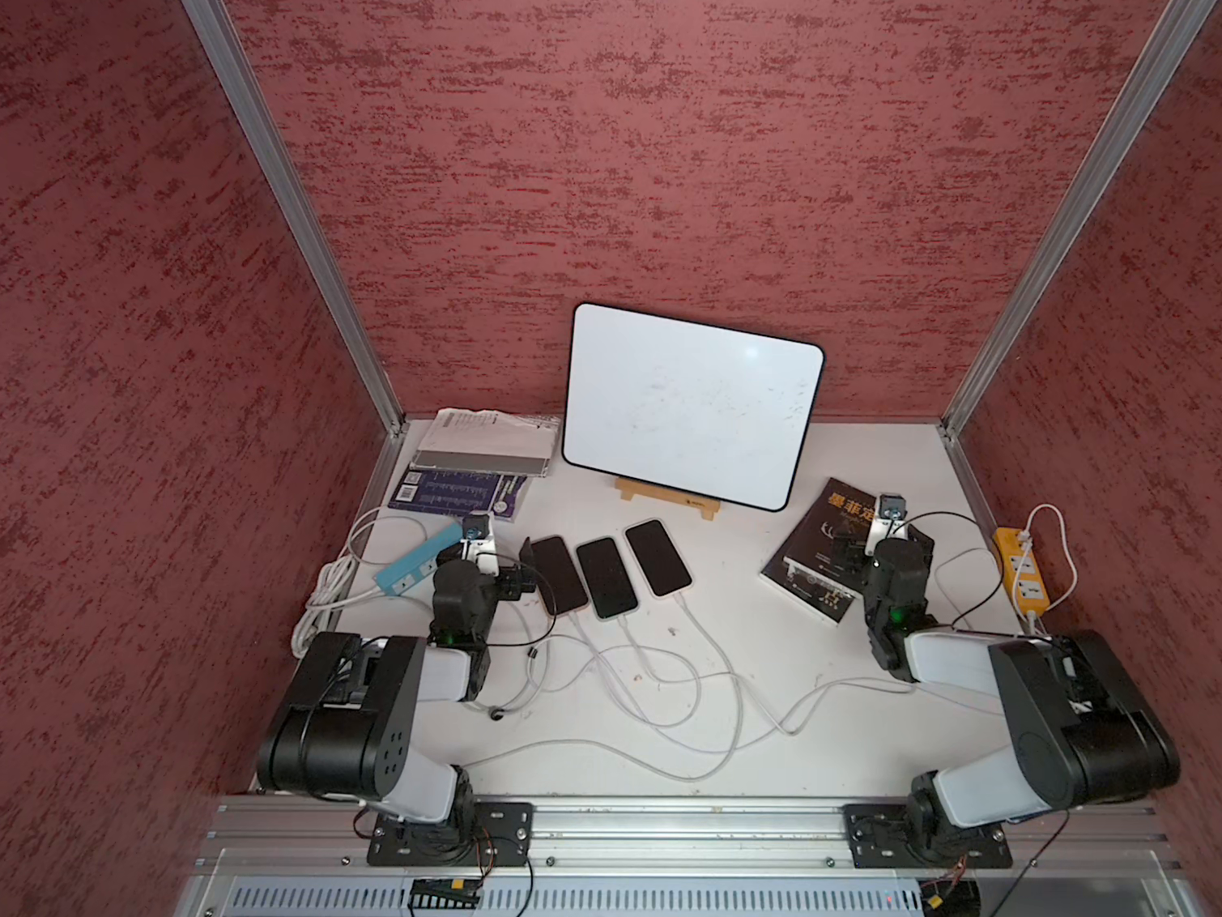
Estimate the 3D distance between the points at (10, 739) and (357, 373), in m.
0.752
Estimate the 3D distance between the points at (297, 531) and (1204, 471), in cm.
126.5
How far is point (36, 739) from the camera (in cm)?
54.0
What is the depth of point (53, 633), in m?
0.555
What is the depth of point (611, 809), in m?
0.784
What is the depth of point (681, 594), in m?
0.966
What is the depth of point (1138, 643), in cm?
80.2
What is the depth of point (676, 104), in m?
0.805
